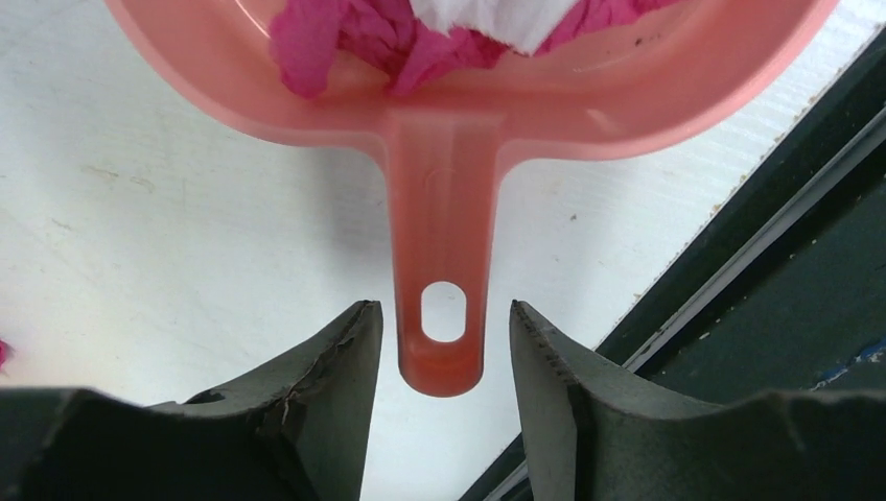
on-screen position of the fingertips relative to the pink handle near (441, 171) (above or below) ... below
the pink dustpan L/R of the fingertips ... right
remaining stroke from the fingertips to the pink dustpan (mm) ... 21
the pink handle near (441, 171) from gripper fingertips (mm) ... 56
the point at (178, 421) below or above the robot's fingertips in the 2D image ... below
